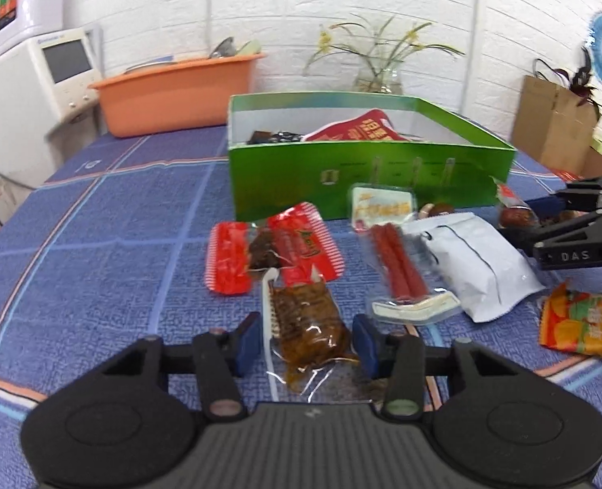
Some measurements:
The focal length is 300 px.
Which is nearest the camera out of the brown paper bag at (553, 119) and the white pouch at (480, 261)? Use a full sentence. Between the brown paper bag at (553, 119) and the white pouch at (480, 261), the lens is nearest to the white pouch.
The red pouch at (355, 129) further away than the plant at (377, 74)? nope
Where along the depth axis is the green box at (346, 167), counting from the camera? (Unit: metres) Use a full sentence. The green box at (346, 167) lies at roughly 0.220m from the camera.
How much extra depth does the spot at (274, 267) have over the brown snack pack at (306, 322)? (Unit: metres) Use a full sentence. With the brown snack pack at (306, 322) set to zero depth, the spot at (274, 267) sits at 0.059m.
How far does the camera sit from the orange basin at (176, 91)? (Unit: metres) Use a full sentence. The range from the camera to the orange basin at (176, 91) is 0.405m.
